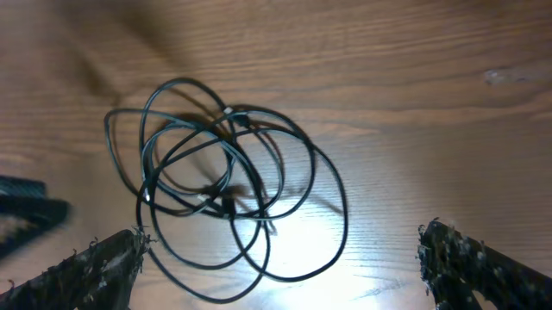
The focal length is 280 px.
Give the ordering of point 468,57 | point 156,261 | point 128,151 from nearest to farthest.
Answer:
point 468,57 < point 128,151 < point 156,261

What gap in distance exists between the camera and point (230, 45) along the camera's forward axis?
0.30 metres

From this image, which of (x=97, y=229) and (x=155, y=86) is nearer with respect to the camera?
(x=155, y=86)

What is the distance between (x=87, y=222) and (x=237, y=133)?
10.10 inches

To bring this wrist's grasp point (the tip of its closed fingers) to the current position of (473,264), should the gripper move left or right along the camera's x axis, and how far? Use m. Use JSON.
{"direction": "right", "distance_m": 0.051}

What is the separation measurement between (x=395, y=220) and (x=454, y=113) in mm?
128

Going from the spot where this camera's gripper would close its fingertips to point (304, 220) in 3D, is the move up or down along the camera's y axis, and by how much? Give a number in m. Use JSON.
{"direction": "down", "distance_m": 0.044}

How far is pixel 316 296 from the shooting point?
0.35 metres

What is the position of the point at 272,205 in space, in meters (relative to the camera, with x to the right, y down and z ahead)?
(-0.002, 0.061, 0.331)

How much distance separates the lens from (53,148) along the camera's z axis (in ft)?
1.22

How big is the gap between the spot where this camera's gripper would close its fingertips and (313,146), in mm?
224

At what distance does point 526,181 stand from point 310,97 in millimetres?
235

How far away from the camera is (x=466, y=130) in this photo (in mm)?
280

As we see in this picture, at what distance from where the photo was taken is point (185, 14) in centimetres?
30.5

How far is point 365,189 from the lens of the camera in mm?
310

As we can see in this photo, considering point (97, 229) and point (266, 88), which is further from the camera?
point (97, 229)

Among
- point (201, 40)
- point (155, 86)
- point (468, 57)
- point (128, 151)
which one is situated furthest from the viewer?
point (128, 151)

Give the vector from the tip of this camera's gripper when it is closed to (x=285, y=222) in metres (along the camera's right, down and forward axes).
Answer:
(0.014, 0.048, 0.240)

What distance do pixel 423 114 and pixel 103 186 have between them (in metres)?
0.40

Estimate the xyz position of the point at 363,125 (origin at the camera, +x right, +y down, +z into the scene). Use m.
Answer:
(0.095, -0.030, 0.296)

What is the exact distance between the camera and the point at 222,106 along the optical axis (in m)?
0.32

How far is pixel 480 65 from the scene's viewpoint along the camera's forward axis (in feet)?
0.87

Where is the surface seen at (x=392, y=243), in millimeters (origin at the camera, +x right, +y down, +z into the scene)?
(135, 102, 317)

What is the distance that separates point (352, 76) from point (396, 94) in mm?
48

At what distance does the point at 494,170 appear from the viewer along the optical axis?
0.929ft

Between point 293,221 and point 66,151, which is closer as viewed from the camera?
point 293,221

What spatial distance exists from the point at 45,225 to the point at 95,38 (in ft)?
0.81
